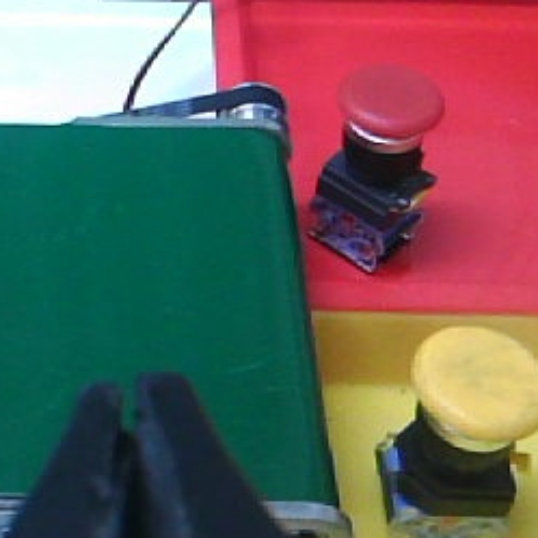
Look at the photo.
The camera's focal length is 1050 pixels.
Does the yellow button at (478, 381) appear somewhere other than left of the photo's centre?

Yes

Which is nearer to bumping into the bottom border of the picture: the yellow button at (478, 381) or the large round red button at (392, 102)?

The yellow button

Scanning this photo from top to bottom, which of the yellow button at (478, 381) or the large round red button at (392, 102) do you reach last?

The yellow button

